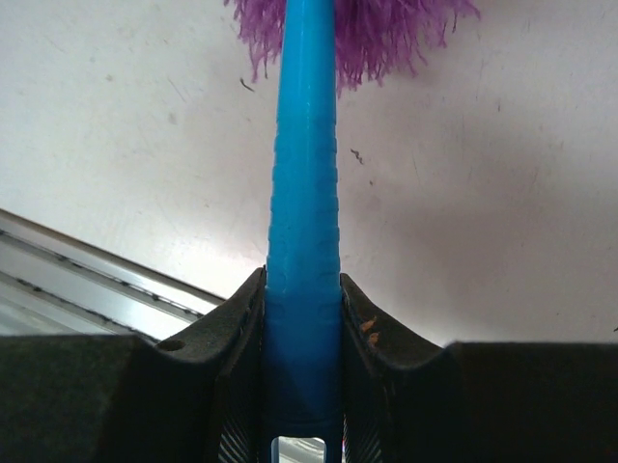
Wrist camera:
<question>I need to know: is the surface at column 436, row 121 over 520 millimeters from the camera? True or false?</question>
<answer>false</answer>
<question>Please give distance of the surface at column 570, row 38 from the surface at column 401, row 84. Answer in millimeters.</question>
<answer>about 89 millimeters</answer>
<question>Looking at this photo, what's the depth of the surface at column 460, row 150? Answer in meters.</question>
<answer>about 0.216 meters</answer>
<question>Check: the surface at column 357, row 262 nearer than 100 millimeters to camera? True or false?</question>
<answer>false</answer>
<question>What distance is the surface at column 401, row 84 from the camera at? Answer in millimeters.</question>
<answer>about 220 millimeters</answer>
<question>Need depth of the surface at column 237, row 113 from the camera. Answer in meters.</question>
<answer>about 0.240 meters</answer>
